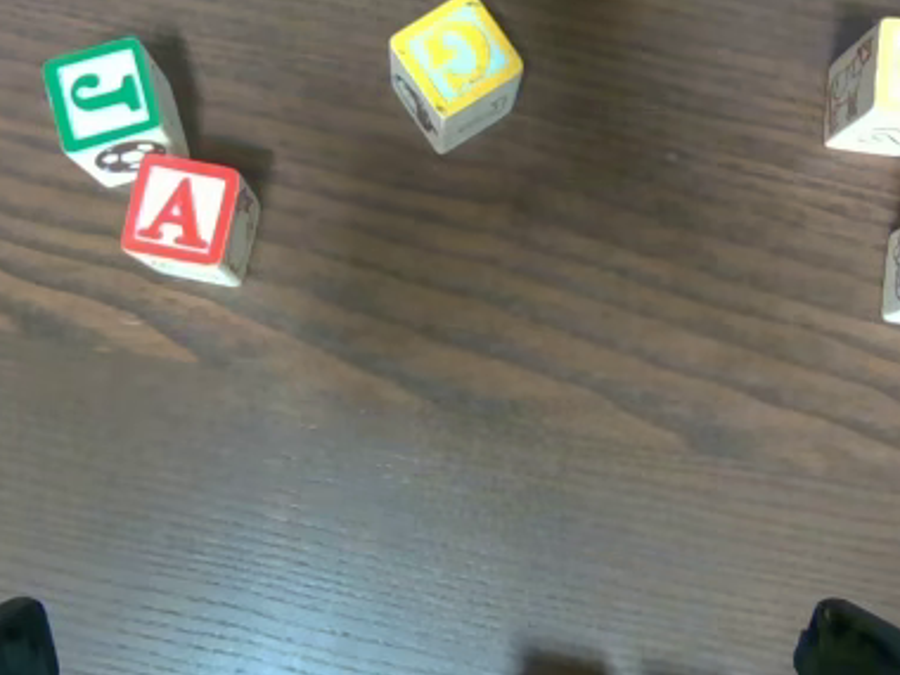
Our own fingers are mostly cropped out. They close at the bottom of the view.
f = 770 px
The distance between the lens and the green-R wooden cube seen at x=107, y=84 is 22.6 cm.
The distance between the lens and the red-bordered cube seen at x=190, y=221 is 22.2 cm.
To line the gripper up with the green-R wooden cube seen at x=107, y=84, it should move 9.2 cm left and 5.0 cm up.
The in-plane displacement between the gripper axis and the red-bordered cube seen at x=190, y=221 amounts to 6.6 cm left and 1.4 cm up.
